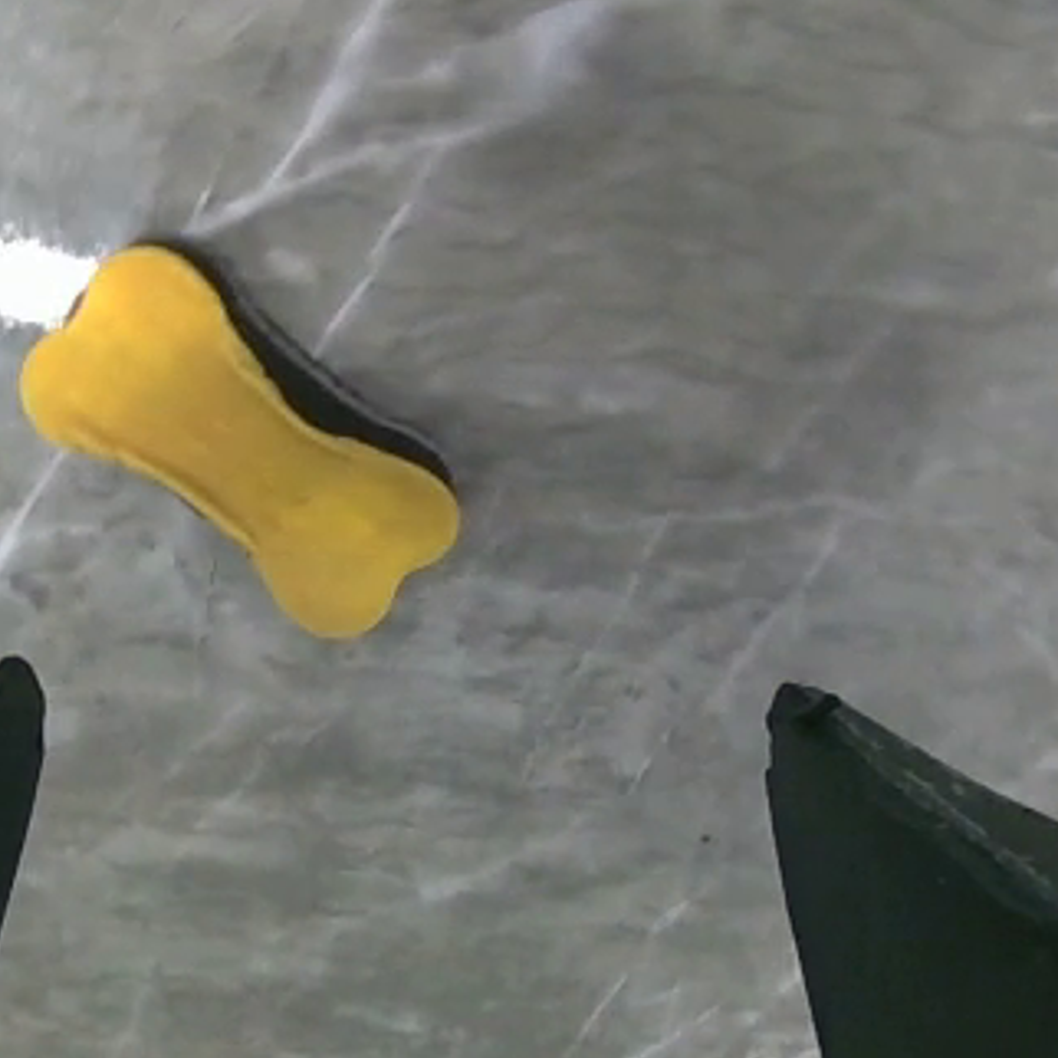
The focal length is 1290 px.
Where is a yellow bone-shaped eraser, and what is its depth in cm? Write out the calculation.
Pixel: (152, 382)
Opposite edges: (75, 313), (403, 576)
Span in the image = √((403 − 75)² + (576 − 313)²) = 420 px
Real span ≈ 6.9 cm
Distance = focal length × real span ÷ span in the image = 1290 × 6.9 ÷ 420 = 21.2 cm
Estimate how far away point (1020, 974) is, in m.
0.09
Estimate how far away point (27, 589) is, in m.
0.24
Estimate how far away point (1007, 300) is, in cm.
23.0
